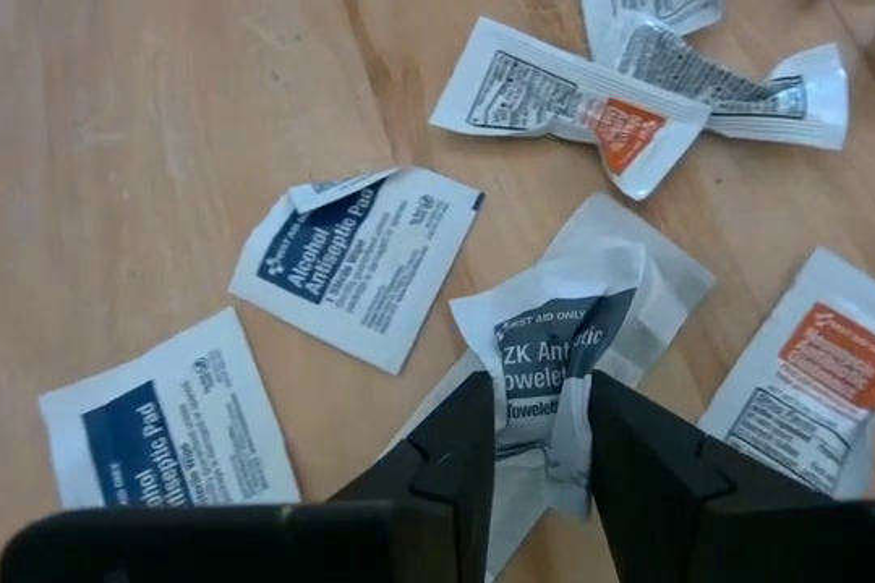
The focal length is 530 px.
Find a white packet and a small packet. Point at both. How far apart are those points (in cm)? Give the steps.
White packet: pixel (164, 434), depth ≈ 12.2 cm
Small packet: pixel (788, 110), depth ≈ 11.7 cm
Offset across the image ≈ 16.1 cm
Depth offset = 12.2 − 11.7 = 0.5 cm
Distance = √(offset across the image² + depth offset²) = √(16.1² + 0.5²) = 16.1 cm
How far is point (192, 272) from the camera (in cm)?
13.3
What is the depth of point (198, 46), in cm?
15.3
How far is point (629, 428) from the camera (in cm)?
7.8
